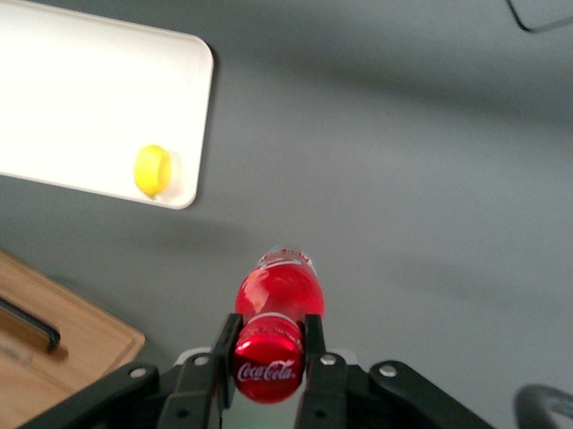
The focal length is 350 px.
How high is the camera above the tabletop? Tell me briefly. The camera is 55.3 cm above the tabletop.
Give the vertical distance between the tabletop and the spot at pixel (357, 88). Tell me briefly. Measured up from the tabletop, the spot at pixel (357, 88) is at 0.0 cm.
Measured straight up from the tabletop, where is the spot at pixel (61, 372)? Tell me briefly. The spot at pixel (61, 372) is 11.9 cm above the tabletop.
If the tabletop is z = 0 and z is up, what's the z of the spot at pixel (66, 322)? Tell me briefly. Relative to the tabletop, the height of the spot at pixel (66, 322) is 4.8 cm.
